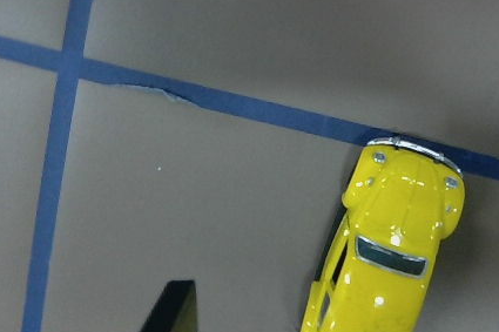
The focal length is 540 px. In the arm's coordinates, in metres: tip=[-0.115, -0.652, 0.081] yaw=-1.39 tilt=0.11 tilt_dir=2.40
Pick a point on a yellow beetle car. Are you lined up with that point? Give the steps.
Yellow beetle car: pixel (403, 198)
Going straight down, the gripper lands at: (359, 229)
Offset right in the image ≈ 0.017 m
Offset up in the image ≈ 0.011 m
Image right, in the arm's axes = (cos(yaw), sin(yaw)) = (cos(-1.39), sin(-1.39)) = (0.180, -0.984)
Image up, in the arm's axes = (-sin(yaw), cos(yaw)) = (0.984, 0.180)
Move = offset right * image right + offset up * image up = 0.017 * (0.180, -0.984) + 0.011 * (0.984, 0.180) = (0.014, -0.015) m
New position = tip + move = (-0.115, -0.652) + (0.014, -0.015) = (-0.101, -0.667) m
Length of the move = sqrt(0.014^2 + (-0.015)^2) = 0.021 m
Lined up (within 0.02 m)? 0.021 >= 0.02, so no
